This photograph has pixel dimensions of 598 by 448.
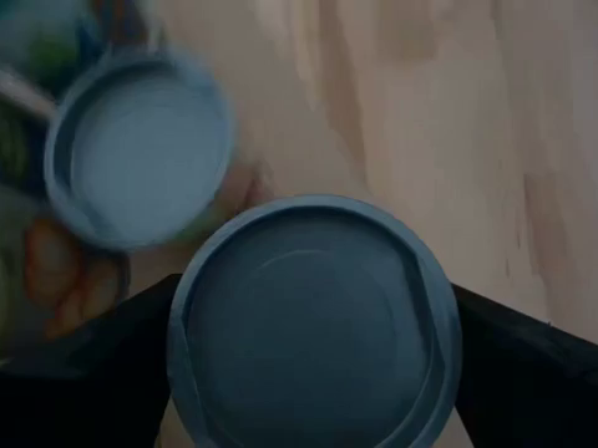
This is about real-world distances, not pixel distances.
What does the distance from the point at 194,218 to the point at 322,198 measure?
46 millimetres

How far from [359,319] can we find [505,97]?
0.963 ft

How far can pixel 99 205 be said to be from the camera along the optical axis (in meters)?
0.12

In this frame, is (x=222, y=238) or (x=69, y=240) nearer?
(x=222, y=238)

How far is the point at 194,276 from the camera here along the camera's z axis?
0.09 m

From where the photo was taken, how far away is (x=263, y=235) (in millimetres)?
95

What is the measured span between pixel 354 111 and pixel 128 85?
231 millimetres

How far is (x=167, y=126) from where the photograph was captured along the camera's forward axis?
0.13 meters

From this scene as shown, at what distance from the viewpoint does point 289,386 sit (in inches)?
3.55

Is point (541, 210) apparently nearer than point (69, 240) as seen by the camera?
No

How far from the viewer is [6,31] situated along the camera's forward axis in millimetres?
122

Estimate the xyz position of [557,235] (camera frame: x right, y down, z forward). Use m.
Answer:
(0.181, 0.008, 0.292)

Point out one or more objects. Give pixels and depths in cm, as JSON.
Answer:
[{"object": "pea can", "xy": [314, 326], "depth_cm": 9.3}]

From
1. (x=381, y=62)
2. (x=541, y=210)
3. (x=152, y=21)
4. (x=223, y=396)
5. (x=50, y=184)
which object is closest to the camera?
(x=223, y=396)

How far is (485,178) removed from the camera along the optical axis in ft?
1.01

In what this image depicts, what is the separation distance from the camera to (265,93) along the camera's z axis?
18.6cm

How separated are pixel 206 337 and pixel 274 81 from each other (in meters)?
0.13

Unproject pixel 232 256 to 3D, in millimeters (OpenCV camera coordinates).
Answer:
(-16, 8, 95)
